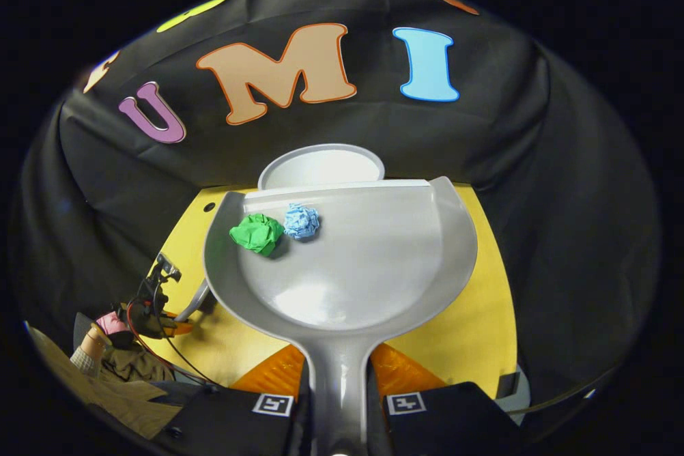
The range from the camera to the blue paper ball near [302, 221] is 16.9cm.
Depth comparison of the green paper ball near [258, 233] and the white garbage bin: the farther is the white garbage bin.
Out of the dustpan and the table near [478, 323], closest to the camera is the dustpan.
The span of the blue paper ball near [302, 221] from edge to edge is 3.1cm.
